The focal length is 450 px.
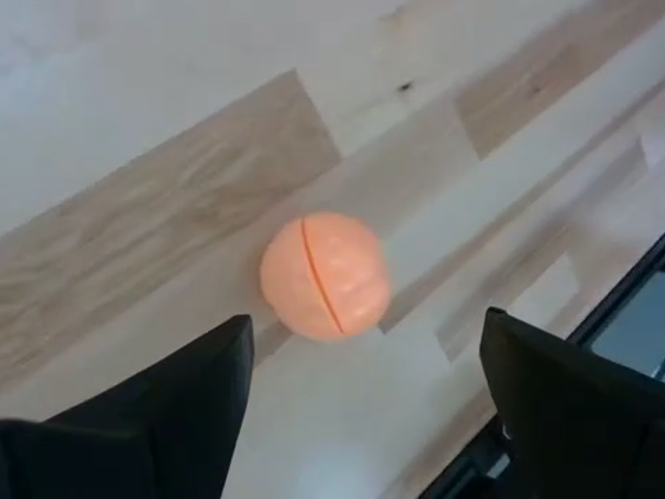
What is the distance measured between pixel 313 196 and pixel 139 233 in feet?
0.25

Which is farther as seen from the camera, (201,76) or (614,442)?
(201,76)

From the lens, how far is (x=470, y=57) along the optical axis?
0.787 ft

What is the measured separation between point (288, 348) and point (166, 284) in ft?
0.21

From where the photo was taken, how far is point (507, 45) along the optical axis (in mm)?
251

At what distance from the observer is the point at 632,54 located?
303mm

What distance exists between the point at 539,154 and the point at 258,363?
0.20 metres

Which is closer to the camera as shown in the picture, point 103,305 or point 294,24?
point 103,305

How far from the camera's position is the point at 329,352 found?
21.9 cm

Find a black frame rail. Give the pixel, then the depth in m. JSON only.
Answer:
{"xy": [662, 250], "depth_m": 0.345}

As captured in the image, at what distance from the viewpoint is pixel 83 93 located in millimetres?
160

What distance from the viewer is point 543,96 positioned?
0.880 ft

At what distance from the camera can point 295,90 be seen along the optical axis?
0.648 feet

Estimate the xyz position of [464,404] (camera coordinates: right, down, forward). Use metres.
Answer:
(0.078, 0.091, 0.265)

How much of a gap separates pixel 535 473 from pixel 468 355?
18.4 cm

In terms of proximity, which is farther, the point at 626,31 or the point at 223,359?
the point at 626,31

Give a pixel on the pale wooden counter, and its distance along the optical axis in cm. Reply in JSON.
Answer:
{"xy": [85, 167], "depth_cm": 16.3}

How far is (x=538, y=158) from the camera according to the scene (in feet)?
0.89

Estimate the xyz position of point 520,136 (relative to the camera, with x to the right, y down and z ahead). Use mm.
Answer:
(109, -66, 263)
